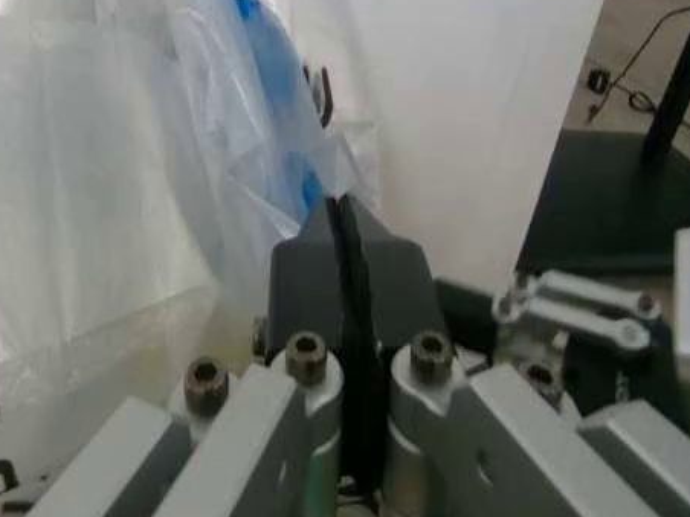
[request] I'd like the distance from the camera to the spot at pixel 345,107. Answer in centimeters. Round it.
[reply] Roughly 30 cm.
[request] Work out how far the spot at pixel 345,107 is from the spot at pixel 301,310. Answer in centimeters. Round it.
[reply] Roughly 21 cm.
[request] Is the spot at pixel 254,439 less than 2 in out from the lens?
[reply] No.
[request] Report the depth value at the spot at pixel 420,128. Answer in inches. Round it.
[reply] Roughly 17 in.
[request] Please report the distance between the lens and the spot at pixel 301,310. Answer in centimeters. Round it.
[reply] Roughly 10 cm.
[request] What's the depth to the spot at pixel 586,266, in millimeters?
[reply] Roughly 1040 mm.
